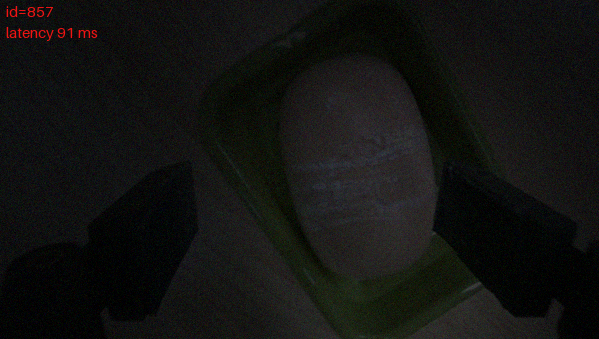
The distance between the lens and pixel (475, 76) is 15 cm.
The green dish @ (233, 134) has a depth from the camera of 13 cm.
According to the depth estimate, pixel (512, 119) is 15 cm from the camera.
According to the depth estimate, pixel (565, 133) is 15 cm from the camera.
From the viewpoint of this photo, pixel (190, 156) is 14 cm away.
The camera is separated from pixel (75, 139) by 14 cm.
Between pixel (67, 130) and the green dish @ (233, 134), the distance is 8 cm.
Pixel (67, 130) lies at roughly 14 cm from the camera.
